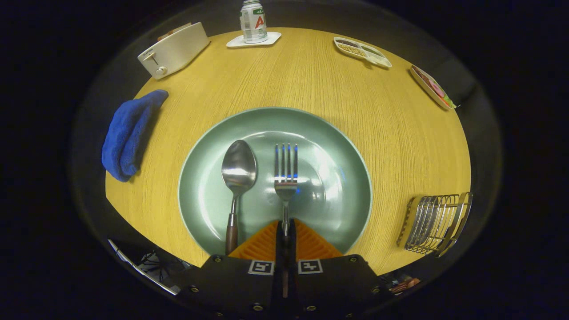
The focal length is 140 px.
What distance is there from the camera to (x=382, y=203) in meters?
0.153

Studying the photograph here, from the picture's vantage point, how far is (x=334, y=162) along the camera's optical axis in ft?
0.488

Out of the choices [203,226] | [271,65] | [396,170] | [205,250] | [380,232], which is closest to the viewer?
[205,250]

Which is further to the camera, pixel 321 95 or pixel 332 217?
pixel 321 95

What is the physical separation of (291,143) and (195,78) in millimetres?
236

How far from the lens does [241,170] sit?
14.0 cm

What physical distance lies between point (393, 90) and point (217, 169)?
0.369 meters

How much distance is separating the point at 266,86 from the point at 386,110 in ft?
0.666

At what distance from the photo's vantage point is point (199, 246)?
10.1 centimetres

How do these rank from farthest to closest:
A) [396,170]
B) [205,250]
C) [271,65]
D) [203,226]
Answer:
[271,65], [396,170], [203,226], [205,250]

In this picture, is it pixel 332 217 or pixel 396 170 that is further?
pixel 396 170

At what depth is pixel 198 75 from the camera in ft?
0.576

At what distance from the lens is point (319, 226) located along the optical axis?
0.451 feet

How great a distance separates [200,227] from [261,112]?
159 mm

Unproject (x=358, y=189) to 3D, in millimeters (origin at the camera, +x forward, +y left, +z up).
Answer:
(136, -73, -33)

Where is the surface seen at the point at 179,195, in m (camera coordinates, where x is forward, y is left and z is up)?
(0.112, 0.112, -0.039)

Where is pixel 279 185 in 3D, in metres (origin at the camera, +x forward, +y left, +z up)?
(0.141, 0.009, -0.026)

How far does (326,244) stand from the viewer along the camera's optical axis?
3.60 inches

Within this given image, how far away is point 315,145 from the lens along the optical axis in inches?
5.98

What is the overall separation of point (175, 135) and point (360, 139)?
0.828 feet

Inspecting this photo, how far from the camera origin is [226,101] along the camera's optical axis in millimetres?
165

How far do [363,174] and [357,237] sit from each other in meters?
0.077
